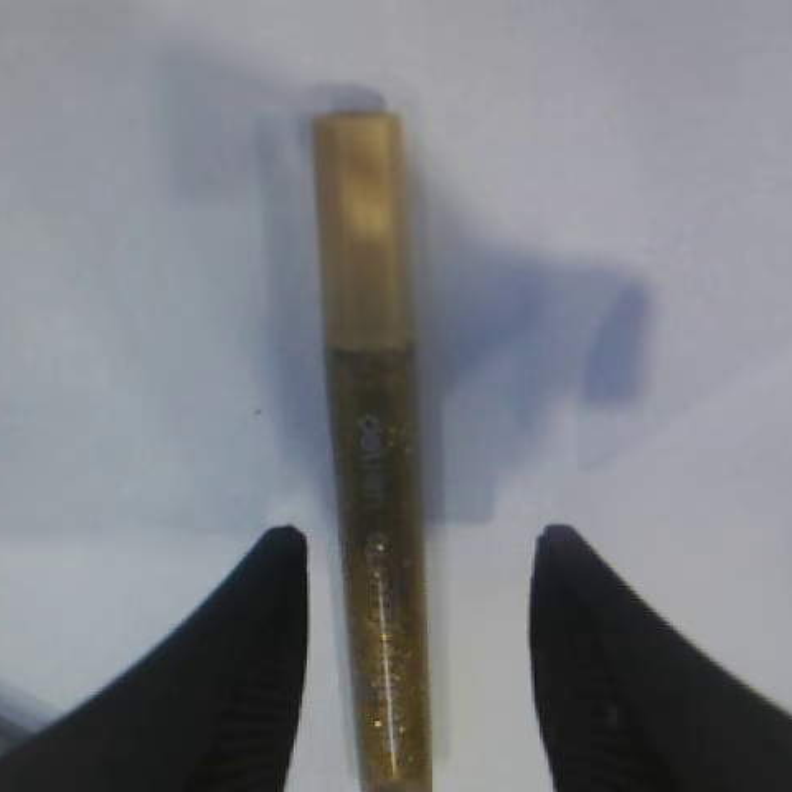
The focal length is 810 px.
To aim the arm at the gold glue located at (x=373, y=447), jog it 0.7 cm to the left and 1.8 cm up.
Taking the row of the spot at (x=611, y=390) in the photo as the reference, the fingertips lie below it.
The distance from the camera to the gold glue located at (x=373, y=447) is 12.2 cm.
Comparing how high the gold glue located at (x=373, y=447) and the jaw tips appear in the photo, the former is higher.
